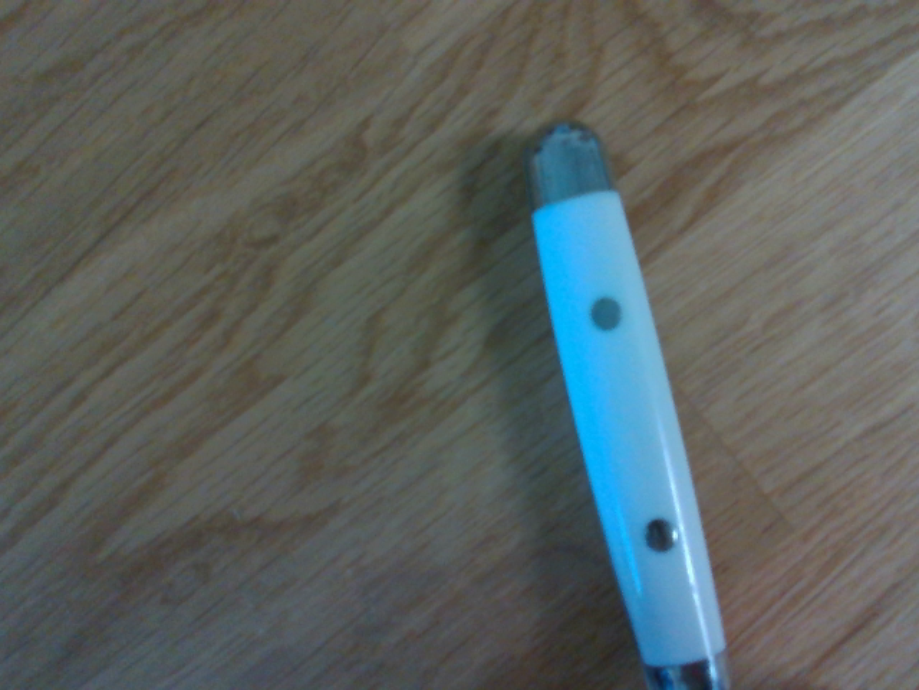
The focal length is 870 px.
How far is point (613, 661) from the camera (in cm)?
14.6
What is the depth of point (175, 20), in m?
0.15
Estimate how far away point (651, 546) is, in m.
0.13
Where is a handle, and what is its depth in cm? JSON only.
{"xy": [621, 416], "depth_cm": 13.4}
